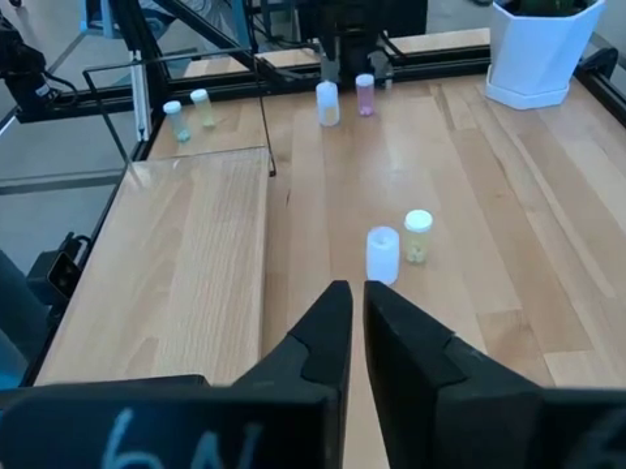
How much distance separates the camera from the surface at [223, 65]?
The range from the camera to the surface at [223, 65] is 0.870 meters.
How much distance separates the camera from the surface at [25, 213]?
The range from the camera to the surface at [25, 213] is 2.024 meters.
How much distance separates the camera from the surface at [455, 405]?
The range from the camera to the surface at [455, 405] is 0.055 meters.
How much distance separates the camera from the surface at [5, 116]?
The range from the camera to the surface at [5, 116] is 2.755 meters.
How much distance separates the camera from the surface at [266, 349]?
The range from the camera to the surface at [266, 349] is 0.414 meters.
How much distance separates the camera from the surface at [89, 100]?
The range from the camera to the surface at [89, 100] is 0.805 meters.
